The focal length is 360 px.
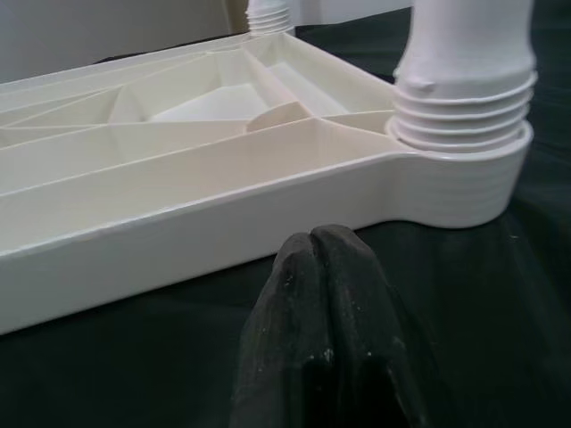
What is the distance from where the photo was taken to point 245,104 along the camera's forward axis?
294 mm

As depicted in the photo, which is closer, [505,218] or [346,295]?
[346,295]

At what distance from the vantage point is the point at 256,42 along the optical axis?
0.358 m

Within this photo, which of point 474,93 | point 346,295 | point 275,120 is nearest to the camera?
point 346,295

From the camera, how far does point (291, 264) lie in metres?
0.072

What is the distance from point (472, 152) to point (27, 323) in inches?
7.23

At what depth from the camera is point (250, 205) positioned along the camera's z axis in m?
0.129

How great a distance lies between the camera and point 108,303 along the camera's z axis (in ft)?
0.493

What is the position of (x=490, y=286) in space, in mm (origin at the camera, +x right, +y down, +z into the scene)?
(71, 27, 125)

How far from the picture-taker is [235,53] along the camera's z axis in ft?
1.066

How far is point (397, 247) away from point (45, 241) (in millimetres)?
141

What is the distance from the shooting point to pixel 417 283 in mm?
134

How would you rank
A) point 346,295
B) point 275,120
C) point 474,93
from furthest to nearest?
1. point 275,120
2. point 474,93
3. point 346,295

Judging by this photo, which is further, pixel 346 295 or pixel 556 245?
pixel 556 245

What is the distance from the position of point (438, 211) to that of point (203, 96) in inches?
9.75

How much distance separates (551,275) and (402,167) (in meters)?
0.062

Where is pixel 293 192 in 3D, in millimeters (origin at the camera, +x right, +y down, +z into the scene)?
(3, -7, 136)

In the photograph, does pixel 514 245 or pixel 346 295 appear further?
pixel 514 245

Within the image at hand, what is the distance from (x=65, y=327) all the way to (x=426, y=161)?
0.505ft

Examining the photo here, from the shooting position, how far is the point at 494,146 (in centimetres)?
13.0

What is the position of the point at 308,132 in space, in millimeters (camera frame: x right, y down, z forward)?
(11, -38, 175)

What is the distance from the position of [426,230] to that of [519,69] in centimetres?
8.0

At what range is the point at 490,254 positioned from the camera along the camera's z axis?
0.444 ft
